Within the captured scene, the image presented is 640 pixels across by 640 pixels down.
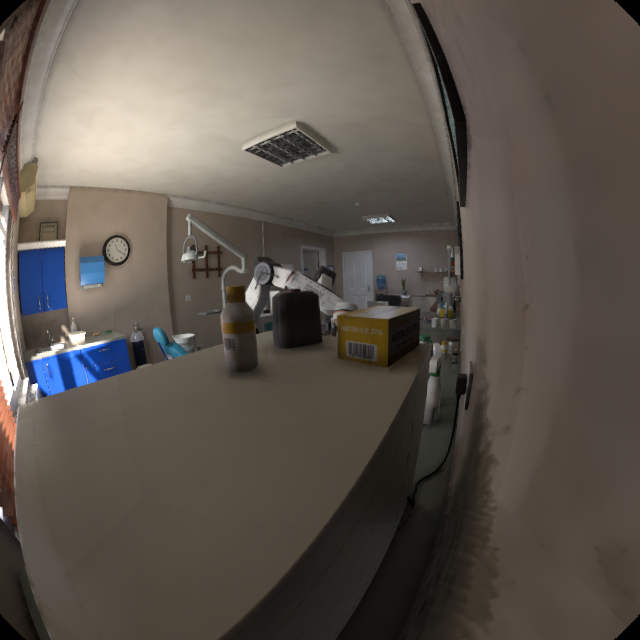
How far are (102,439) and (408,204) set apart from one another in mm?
5032

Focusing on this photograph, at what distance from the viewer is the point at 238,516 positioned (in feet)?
0.33

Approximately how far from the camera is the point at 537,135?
63 millimetres

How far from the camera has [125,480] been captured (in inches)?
4.24

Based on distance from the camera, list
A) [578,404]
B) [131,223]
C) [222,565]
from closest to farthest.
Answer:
[578,404]
[222,565]
[131,223]

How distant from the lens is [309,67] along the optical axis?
1.05 meters

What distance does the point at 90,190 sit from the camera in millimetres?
1952

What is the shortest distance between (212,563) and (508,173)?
27.5 centimetres

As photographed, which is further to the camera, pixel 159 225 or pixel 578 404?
pixel 159 225

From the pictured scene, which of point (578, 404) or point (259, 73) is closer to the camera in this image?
point (578, 404)

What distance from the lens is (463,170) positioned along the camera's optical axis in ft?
1.55

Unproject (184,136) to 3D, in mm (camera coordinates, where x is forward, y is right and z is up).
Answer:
(1647, -1161, 1573)

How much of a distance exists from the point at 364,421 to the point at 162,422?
0.552 ft

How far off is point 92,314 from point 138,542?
331.7cm

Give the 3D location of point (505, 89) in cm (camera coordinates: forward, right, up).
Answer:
(7.7, 10.3, 12.7)

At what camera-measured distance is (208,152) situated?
203.9cm

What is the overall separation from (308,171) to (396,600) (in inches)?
135.96

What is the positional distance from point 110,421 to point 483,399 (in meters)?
0.40

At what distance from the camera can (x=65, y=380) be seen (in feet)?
5.16

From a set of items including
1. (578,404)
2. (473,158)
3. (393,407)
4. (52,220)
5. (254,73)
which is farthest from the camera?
(52,220)

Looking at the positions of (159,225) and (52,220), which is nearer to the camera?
(52,220)

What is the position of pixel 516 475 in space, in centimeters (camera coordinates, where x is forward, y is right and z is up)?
(8.7, 9.7, -7.7)

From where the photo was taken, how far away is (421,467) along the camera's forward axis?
55.9 centimetres
